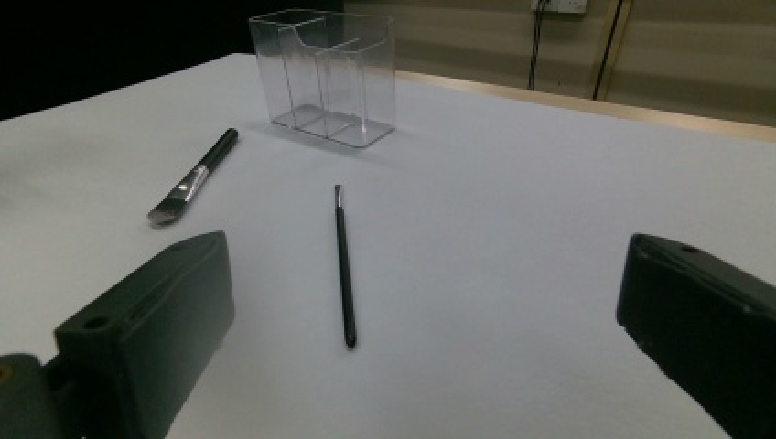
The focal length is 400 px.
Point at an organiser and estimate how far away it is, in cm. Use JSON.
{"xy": [324, 50], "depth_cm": 32.0}
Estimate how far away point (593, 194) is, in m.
0.287
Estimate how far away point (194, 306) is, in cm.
7.3
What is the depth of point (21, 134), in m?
0.417
